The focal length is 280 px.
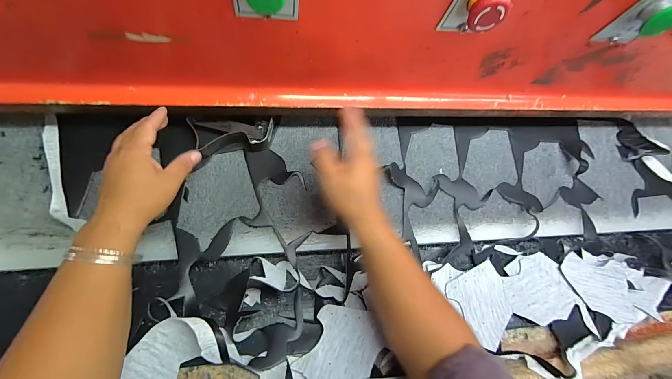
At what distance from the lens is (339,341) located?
0.403 m

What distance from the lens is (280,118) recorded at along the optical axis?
0.460m

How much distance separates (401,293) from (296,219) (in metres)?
0.183

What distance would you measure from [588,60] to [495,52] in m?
0.144

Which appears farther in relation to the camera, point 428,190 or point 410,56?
point 428,190

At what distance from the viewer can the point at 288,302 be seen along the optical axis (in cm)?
42.5

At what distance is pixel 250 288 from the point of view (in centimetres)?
41.7

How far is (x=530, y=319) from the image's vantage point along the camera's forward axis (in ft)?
1.486

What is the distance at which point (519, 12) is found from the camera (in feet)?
1.009

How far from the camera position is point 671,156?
23.21 inches

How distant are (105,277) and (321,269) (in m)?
0.268

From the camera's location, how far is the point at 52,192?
374 mm

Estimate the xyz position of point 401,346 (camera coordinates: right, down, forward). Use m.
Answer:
(0.082, 0.196, 0.354)

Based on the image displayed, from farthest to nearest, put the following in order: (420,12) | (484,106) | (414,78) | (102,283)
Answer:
(484,106) > (414,78) > (420,12) > (102,283)

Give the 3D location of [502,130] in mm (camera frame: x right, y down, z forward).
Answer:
(317, -112, 536)

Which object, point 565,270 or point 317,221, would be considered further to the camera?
point 565,270

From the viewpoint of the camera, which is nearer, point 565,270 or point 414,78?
point 414,78

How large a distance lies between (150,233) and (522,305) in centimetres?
58.3

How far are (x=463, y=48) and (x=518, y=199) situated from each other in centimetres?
29.3

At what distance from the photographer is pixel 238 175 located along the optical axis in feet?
1.410

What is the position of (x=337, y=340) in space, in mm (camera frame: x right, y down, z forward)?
(3, 214, 403)

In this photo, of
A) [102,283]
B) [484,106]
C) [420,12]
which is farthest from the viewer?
[484,106]

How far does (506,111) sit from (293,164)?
1.197ft
